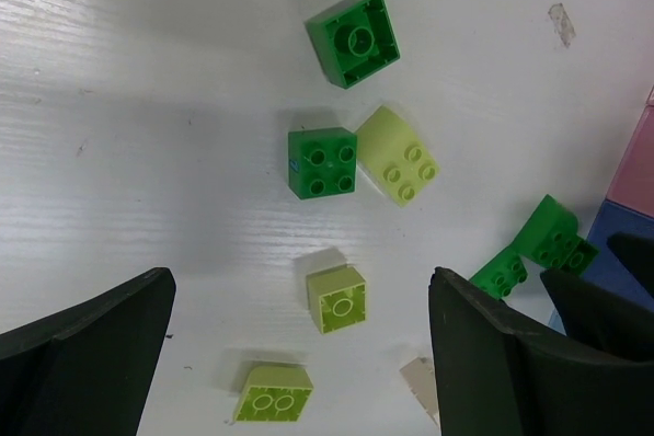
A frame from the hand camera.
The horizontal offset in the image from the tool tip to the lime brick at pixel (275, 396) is 0.012 m left.
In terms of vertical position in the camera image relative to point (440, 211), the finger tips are further down.
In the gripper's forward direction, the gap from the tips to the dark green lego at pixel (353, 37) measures 0.119 m.
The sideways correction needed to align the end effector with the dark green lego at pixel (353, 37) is 0.029 m right.
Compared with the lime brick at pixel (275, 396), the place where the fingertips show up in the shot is higher.
